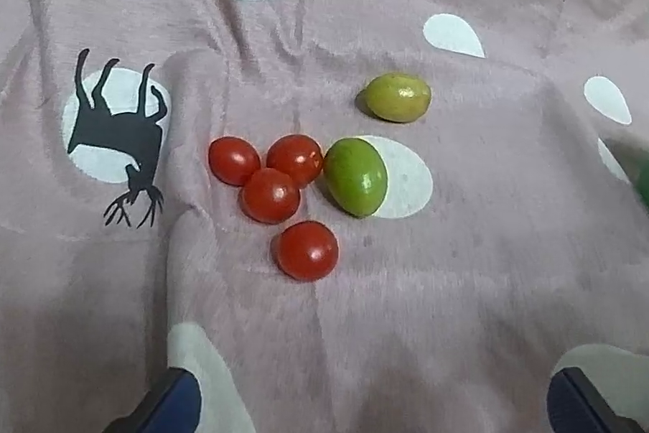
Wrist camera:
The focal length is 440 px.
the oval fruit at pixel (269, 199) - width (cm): 2.9
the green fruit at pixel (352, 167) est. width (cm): 3.3
